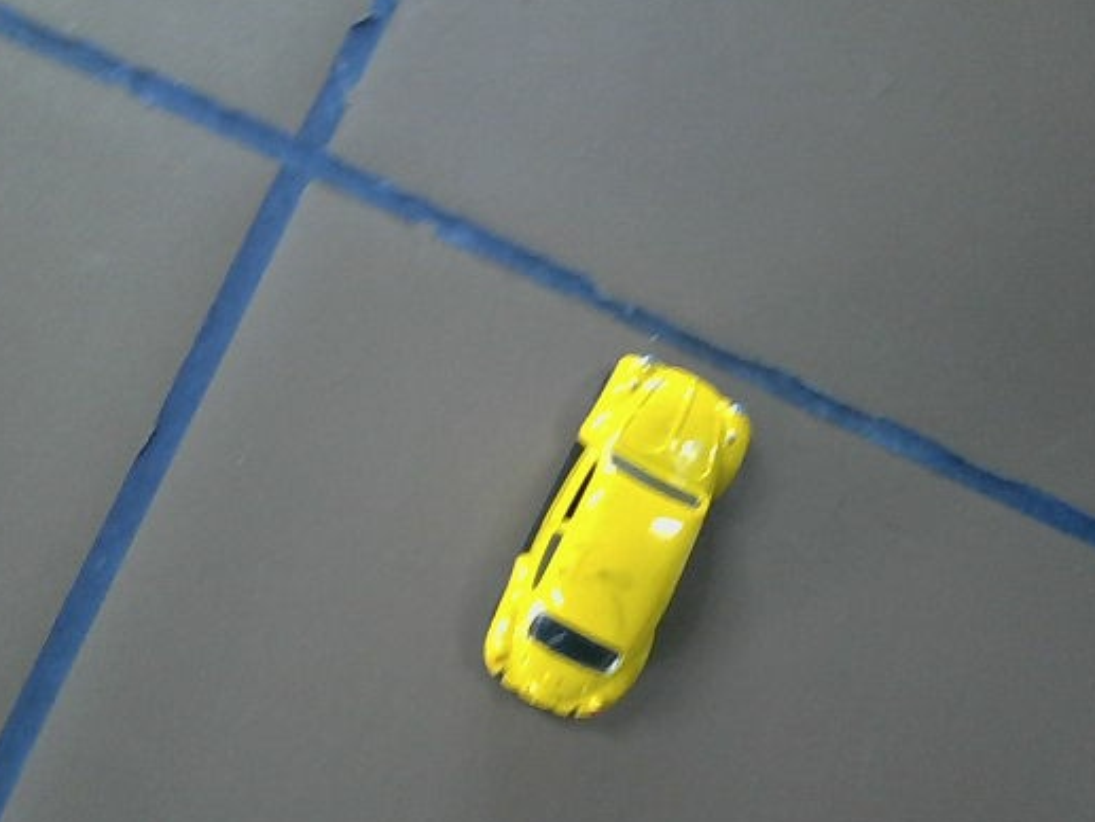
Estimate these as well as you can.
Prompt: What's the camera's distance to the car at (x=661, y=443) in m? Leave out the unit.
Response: 0.288

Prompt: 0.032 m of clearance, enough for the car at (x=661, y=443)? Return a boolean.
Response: False

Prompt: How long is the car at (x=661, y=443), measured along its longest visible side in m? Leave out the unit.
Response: 0.108

